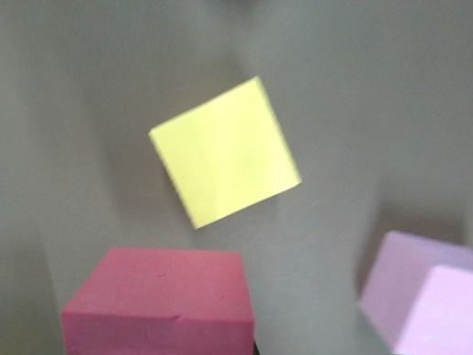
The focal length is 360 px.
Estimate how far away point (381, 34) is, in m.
0.220
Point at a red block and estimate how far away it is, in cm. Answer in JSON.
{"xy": [158, 326], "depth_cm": 10.8}
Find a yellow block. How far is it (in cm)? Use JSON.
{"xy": [223, 152], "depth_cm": 19.0}
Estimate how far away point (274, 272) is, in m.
0.273
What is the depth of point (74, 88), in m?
0.243
